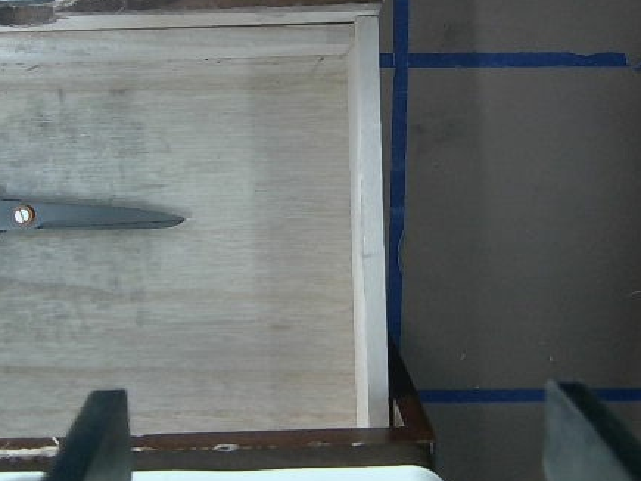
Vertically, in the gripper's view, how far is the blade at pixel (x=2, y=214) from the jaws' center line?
Up: 6 millimeters
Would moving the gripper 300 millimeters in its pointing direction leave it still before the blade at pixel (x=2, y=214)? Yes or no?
No
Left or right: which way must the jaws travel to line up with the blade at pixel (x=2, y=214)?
Left
